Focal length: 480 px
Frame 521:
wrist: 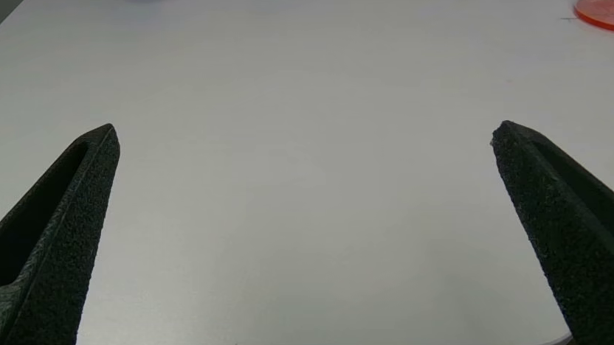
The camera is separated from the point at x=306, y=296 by twenty-four centimetres.
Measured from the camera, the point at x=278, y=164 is thirty-one centimetres away.
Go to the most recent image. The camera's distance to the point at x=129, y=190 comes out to twenty-nine centimetres.
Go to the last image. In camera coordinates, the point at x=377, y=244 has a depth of twenty-seven centimetres.
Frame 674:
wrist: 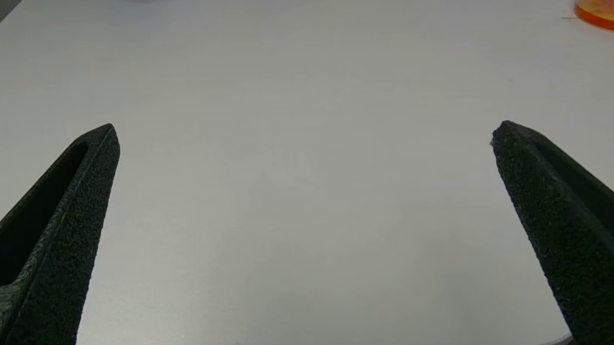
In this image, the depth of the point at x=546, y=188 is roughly ten centimetres.
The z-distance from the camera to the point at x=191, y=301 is twenty-four centimetres.
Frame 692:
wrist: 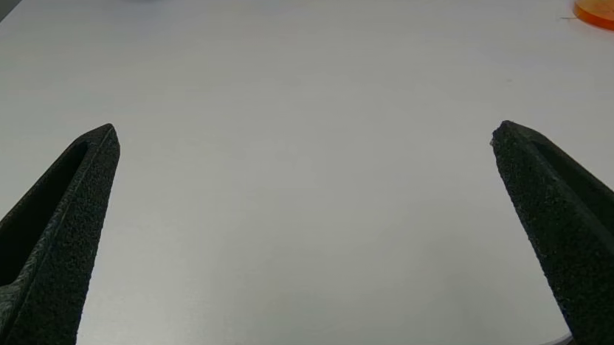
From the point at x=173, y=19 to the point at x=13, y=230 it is forty-two centimetres.
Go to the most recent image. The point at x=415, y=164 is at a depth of thirty-one centimetres.
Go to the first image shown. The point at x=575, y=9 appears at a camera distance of forty-seven centimetres.
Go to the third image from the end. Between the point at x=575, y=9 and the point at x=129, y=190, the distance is forty-five centimetres.
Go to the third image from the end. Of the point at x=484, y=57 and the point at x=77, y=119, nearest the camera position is the point at x=77, y=119.
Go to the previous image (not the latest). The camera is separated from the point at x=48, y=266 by eight centimetres.
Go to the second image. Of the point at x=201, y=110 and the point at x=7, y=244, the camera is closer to the point at x=7, y=244.
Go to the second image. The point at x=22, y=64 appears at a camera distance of thirty-nine centimetres.
